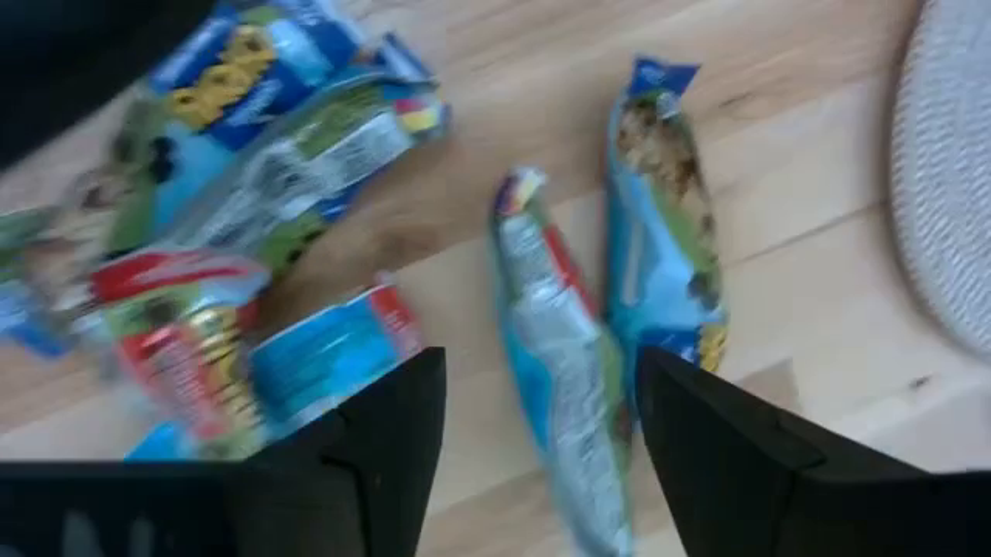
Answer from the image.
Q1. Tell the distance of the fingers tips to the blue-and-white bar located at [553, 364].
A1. About 3.9 centimetres.

